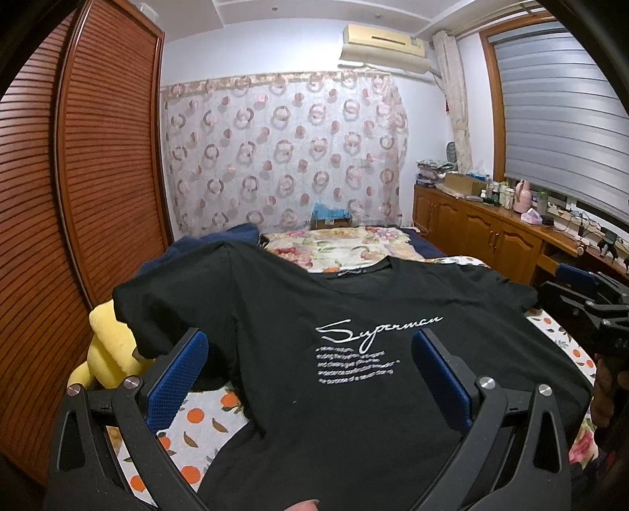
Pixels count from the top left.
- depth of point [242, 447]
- around 188 mm
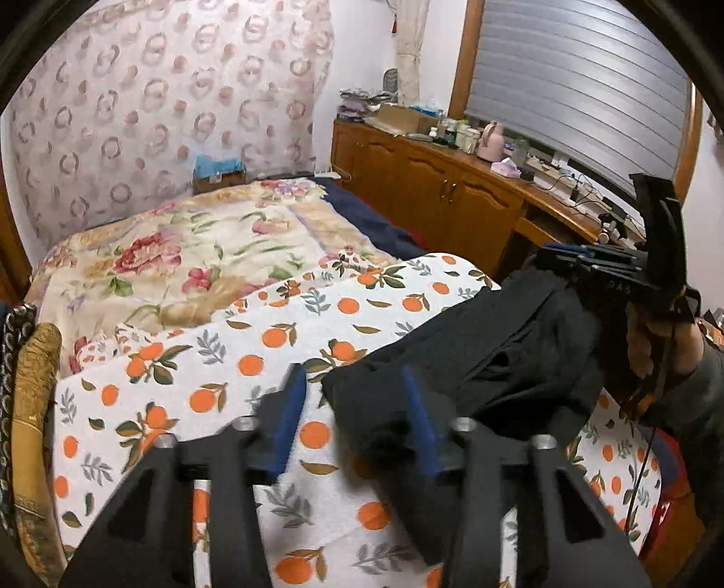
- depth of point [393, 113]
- around 1397 mm
